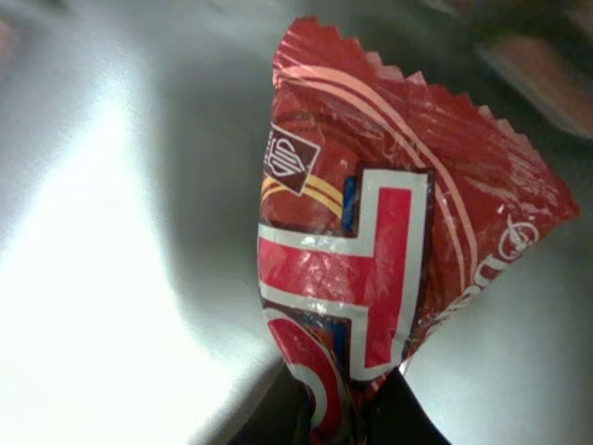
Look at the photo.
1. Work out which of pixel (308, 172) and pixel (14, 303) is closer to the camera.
Closer: pixel (308, 172)
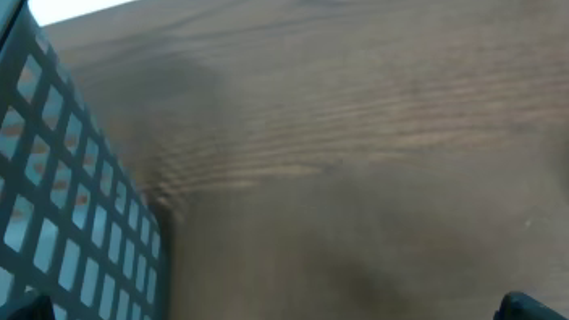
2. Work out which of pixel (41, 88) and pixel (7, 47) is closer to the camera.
Closer: pixel (7, 47)
